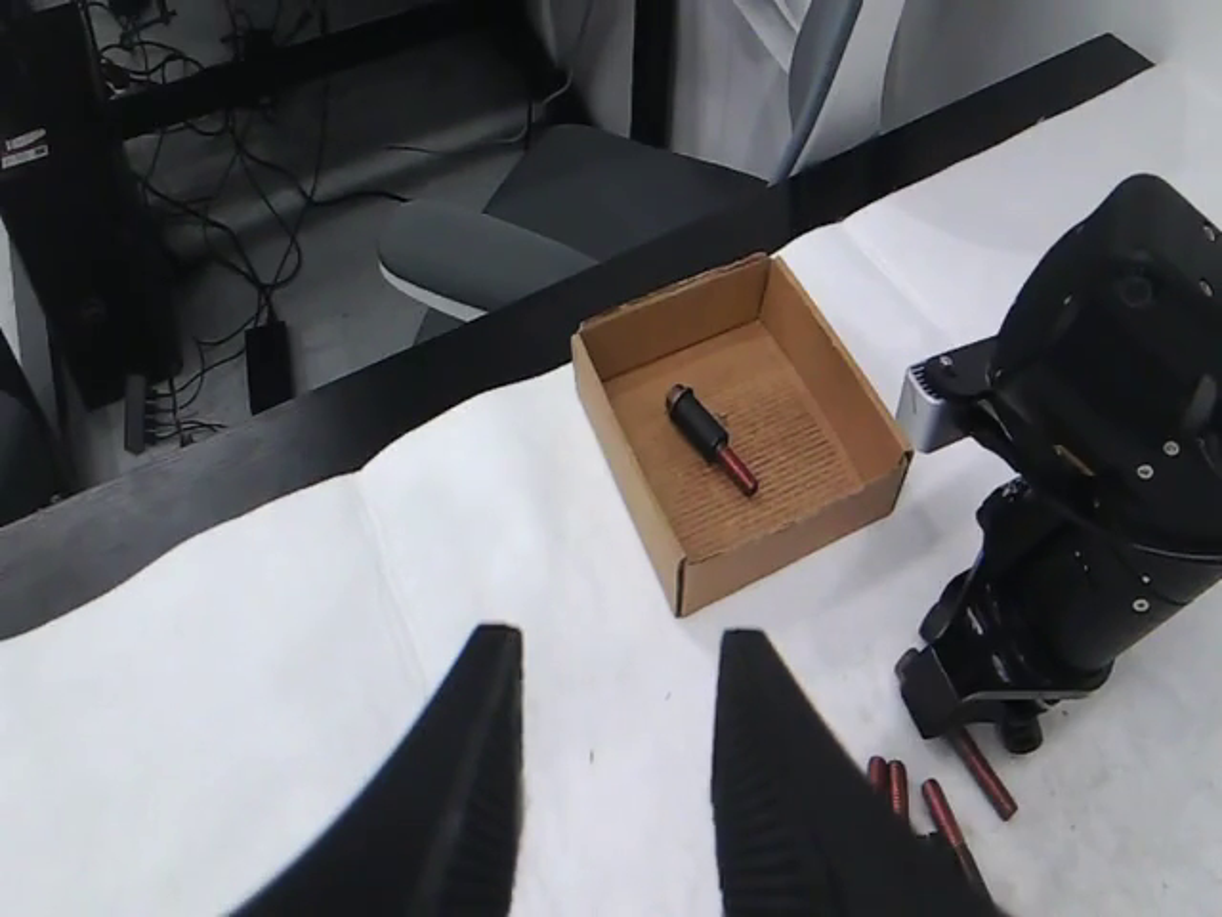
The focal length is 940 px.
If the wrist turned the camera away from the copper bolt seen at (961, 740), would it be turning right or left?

left

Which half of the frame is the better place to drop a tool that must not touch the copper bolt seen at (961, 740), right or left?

left

